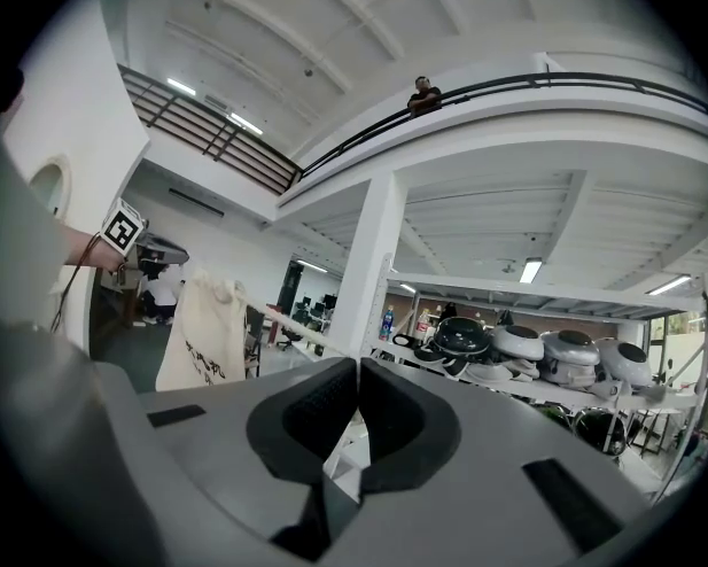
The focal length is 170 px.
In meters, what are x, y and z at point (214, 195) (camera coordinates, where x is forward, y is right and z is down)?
(2.245, -2.320, -1.406)

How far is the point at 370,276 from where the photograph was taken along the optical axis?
108.0 cm

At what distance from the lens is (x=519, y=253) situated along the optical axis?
1919mm

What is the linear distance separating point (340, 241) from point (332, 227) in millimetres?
674

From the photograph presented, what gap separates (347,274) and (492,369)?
970mm

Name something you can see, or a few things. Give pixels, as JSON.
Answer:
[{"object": "taut drawstring", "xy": [293, 324]}]

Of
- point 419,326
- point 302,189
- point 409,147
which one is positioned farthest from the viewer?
point 302,189

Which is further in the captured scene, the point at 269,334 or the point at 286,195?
the point at 269,334

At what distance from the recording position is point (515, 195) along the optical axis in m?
1.14

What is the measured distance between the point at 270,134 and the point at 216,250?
426.2cm

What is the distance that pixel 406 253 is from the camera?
335.7 cm

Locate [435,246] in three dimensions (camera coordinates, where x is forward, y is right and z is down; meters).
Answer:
(2.726, 1.369, -0.620)

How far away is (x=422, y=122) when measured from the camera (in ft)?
3.09

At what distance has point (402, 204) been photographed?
126.6cm

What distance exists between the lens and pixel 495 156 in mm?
721

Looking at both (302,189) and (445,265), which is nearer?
(302,189)

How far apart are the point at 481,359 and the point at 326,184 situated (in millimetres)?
2129

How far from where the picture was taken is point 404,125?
3.494ft
